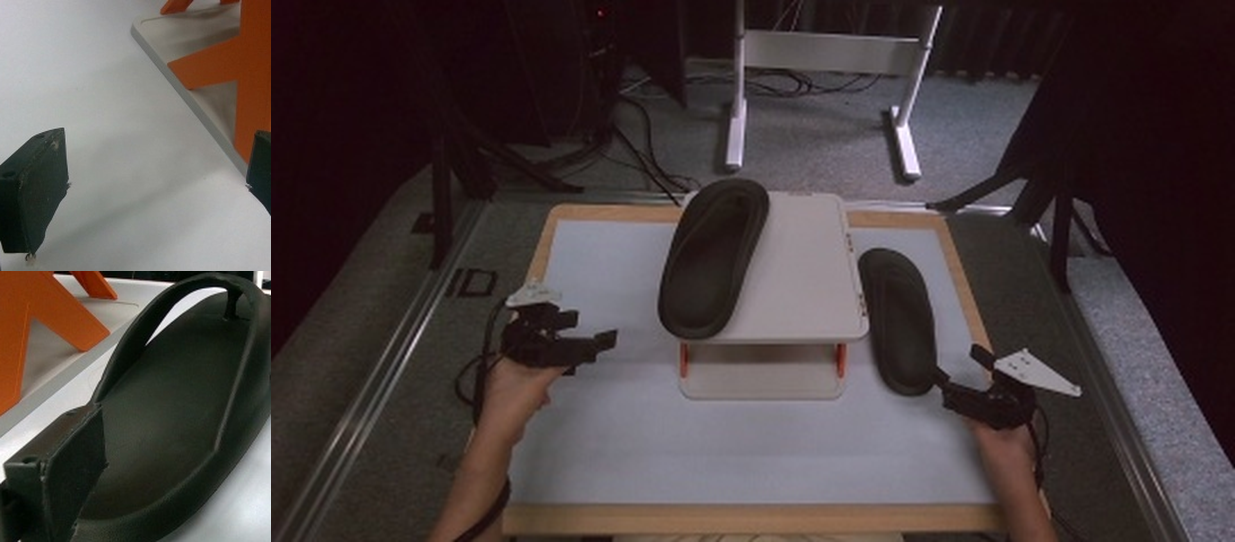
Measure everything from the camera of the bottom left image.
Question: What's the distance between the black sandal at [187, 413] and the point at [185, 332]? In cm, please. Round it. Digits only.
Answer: 10

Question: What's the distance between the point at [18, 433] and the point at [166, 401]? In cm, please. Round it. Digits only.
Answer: 10

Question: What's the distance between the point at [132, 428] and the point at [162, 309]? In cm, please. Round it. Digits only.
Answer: 9

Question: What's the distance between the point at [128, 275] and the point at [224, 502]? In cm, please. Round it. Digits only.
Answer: 134

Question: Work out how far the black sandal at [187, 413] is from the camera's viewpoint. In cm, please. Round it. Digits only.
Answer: 17

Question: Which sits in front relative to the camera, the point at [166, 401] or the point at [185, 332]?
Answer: point at [166, 401]

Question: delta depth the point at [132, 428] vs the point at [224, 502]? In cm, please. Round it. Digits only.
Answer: 3

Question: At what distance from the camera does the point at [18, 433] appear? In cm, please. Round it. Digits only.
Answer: 21

